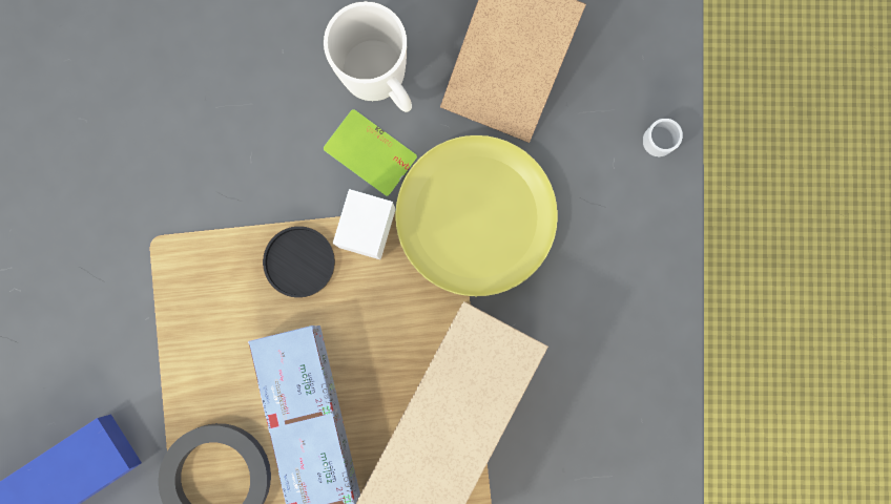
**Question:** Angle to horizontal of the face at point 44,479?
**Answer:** 0°

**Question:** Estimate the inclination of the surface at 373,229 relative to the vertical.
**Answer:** 90°

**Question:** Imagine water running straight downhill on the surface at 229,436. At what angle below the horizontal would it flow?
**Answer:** 1°

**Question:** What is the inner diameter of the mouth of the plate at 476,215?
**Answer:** 16.4 centimetres

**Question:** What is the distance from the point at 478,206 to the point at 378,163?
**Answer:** 11.5 centimetres

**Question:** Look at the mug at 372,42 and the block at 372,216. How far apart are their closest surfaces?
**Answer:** 9.3 centimetres

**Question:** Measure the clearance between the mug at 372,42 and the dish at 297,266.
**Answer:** 14.6 centimetres

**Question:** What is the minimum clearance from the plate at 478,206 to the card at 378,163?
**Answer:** 1.7 centimetres

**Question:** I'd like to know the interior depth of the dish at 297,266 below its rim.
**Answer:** 0.8 centimetres

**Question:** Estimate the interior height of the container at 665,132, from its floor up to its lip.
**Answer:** 3.0 centimetres

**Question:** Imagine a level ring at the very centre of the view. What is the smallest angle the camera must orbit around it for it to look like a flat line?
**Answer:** 86°

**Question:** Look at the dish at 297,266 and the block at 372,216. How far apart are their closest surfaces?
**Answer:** 0.7 centimetres

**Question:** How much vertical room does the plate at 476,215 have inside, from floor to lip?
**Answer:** 1.6 centimetres

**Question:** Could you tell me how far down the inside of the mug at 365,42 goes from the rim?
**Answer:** 10.1 centimetres

